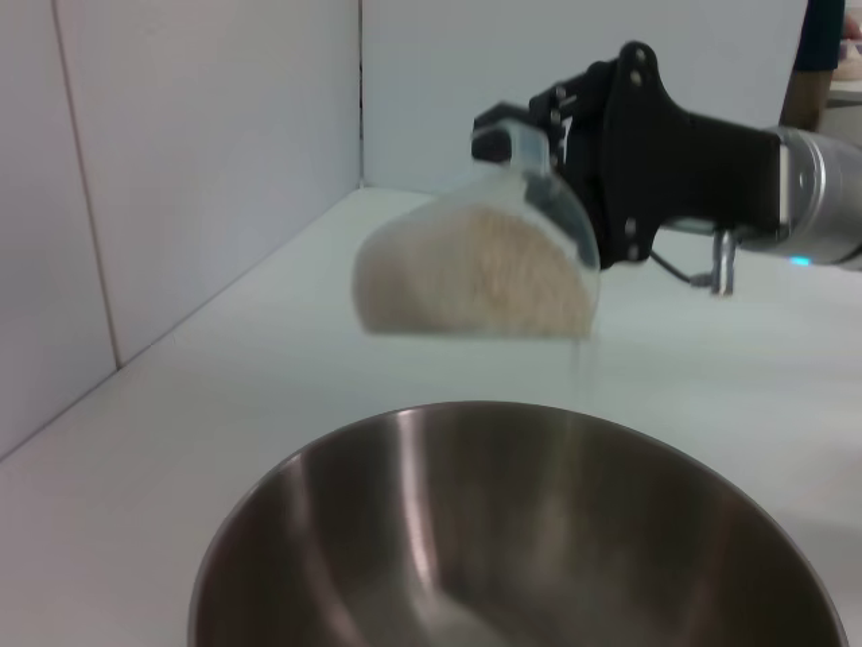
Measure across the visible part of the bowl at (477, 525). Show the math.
Actual size ≈ 21.9 cm
Edge pixels: (222, 525), (776, 525)
Size in pixels = 776 - 222 = 554 px
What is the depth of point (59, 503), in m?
0.449
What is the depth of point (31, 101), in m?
0.445
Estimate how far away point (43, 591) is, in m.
0.397
